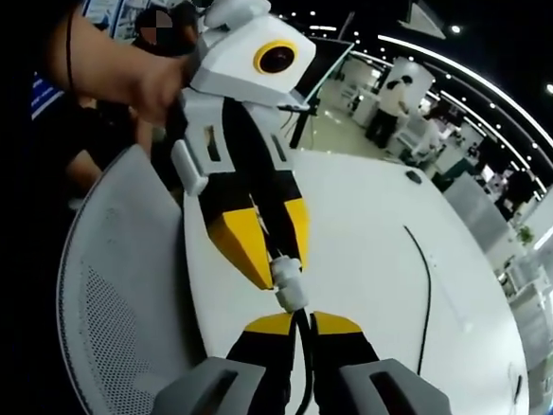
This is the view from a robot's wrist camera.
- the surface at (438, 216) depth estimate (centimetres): 64.7
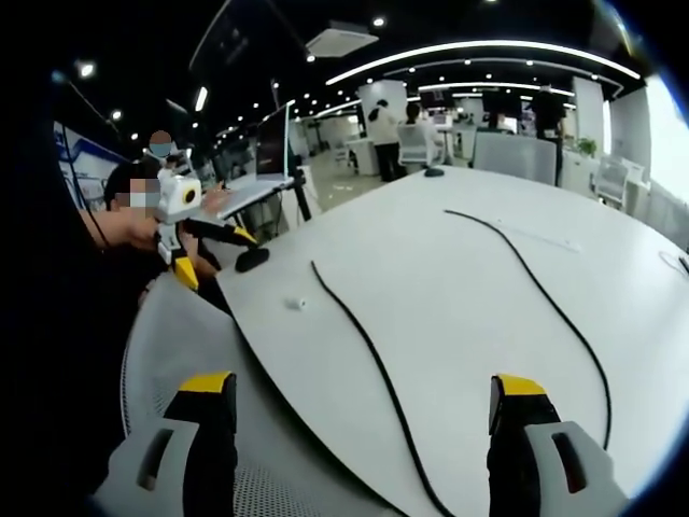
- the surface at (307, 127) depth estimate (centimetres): 508.2
